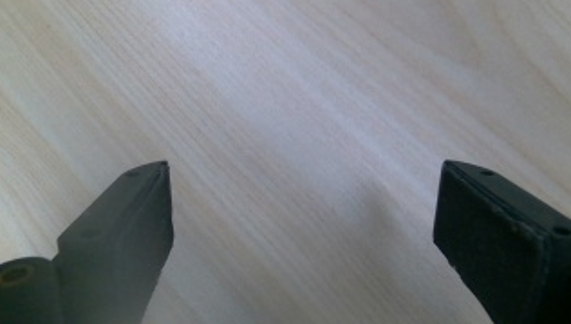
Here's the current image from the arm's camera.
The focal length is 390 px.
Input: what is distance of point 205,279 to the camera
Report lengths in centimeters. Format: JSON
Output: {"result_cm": 13.6}
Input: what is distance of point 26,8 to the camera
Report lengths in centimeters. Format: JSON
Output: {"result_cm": 14.5}
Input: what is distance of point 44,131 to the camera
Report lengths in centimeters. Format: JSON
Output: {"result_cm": 14.1}
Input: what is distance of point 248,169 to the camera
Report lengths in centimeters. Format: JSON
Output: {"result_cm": 14.0}
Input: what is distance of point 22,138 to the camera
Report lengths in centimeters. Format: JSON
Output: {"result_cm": 14.0}
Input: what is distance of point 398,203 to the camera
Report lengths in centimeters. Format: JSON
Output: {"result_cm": 13.9}
